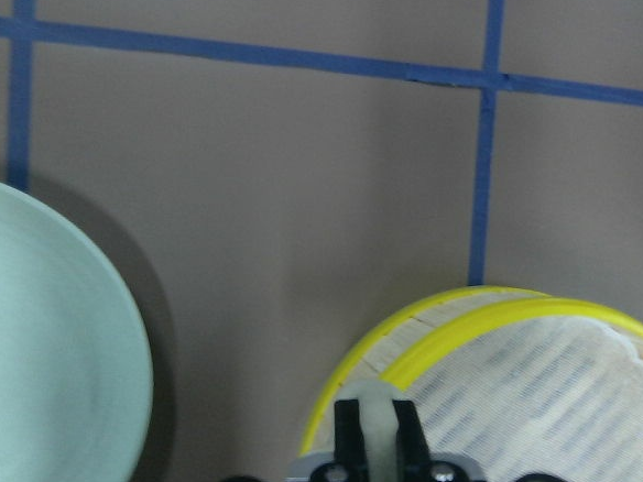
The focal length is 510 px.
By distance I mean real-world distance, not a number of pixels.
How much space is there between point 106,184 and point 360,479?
0.202 m

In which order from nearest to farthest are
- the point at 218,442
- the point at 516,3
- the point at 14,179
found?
the point at 14,179 < the point at 218,442 < the point at 516,3

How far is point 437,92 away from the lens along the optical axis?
28.7cm

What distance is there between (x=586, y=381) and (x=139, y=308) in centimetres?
23.7

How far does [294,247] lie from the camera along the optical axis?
274 millimetres

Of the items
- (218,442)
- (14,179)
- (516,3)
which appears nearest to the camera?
(14,179)

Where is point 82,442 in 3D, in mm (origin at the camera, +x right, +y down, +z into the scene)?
(-118, 99, 252)

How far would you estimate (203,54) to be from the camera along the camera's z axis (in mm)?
264

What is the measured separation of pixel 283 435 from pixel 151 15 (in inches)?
8.98

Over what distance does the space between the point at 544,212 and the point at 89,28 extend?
26.5 centimetres

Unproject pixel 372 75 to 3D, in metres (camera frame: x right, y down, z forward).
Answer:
(0.028, -0.091, 0.280)

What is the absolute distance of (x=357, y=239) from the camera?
0.280 meters

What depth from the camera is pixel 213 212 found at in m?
0.266

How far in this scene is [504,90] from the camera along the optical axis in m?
0.294

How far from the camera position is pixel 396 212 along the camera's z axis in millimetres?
284

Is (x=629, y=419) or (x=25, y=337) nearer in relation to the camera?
(x=25, y=337)

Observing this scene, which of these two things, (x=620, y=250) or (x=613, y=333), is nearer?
(x=613, y=333)

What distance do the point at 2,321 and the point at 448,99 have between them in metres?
0.257

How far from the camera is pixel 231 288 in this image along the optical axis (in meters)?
0.268

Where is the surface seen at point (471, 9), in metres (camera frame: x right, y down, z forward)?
(0.086, -0.132, 0.289)

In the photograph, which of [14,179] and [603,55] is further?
[603,55]

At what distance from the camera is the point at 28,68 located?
24.9cm

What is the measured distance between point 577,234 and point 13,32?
0.322 m
